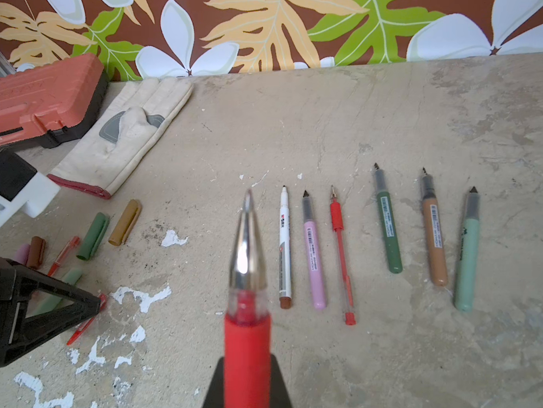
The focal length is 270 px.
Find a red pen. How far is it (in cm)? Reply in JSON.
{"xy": [247, 334], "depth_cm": 5.5}
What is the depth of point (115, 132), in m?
0.421
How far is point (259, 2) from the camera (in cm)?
41.9
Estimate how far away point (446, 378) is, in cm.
18.7
